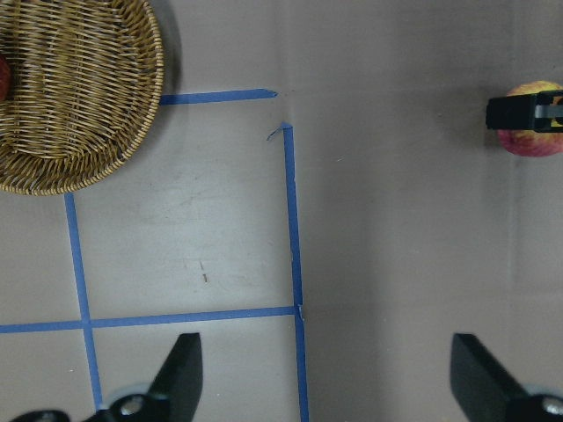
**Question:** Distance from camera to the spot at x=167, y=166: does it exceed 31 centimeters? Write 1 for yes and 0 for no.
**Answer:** 1

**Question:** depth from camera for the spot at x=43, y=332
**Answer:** 46.4 centimeters

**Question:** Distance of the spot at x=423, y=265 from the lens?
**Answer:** 45.7 centimeters

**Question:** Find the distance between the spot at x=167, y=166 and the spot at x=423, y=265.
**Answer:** 29.8 centimeters

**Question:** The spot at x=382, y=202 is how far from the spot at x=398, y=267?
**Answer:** 7.6 centimeters

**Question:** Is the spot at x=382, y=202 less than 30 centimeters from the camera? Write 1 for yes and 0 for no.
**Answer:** 0

